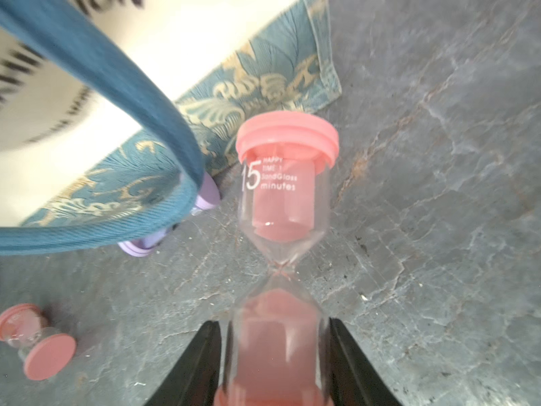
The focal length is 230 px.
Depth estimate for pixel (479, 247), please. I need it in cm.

I'd say 14.3 cm.

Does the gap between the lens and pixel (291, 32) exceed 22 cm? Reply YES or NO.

NO

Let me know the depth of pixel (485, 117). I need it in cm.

Depth: 15.4 cm.

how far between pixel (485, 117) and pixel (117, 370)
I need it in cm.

They're about 39.7 cm apart.

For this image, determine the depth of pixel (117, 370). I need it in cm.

Its depth is about 24.8 cm.

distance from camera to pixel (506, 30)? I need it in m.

0.157 m, roughly.

